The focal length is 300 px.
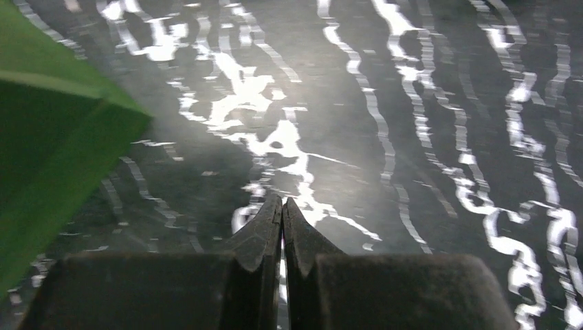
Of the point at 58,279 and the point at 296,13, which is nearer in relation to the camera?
the point at 58,279

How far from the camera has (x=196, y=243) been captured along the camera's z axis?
0.566ft

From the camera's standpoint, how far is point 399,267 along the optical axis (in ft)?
0.106

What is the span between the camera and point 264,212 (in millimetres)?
118

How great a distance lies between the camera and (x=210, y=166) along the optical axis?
0.170 metres

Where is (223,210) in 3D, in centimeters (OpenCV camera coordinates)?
(-3.6, 2.5, 17.3)

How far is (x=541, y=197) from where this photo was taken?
8.12 inches

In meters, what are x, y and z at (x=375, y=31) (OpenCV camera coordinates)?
(0.053, -0.081, 0.177)

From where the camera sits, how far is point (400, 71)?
181 mm

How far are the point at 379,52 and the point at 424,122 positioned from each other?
0.052 metres

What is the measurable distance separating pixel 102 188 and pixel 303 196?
113 mm

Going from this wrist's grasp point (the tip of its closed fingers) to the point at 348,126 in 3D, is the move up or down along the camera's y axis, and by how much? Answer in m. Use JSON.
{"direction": "up", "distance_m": 0.043}

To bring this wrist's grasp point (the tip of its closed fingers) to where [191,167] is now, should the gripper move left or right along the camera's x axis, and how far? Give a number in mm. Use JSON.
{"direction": "left", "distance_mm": 51}

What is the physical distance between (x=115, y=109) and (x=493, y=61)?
22.2 cm

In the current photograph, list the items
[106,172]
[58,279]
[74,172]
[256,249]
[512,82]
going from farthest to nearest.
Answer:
[512,82], [106,172], [74,172], [256,249], [58,279]

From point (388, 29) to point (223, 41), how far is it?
0.098m

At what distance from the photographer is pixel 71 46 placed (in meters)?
0.153

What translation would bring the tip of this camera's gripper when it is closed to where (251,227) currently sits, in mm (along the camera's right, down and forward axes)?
(-9, 3, -49)

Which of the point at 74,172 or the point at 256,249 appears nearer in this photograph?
the point at 256,249

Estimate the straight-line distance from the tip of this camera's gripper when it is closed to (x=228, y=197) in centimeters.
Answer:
3.9

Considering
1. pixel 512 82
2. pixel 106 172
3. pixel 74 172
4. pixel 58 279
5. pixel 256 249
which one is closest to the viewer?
pixel 58 279

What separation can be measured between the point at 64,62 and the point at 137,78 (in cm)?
3.2

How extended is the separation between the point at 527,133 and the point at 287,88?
16.8cm

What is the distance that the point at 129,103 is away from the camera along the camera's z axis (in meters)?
0.151

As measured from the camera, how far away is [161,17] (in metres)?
0.158

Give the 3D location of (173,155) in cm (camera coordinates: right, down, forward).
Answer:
(-6.3, -0.7, 16.6)

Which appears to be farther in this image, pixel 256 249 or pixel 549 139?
pixel 549 139
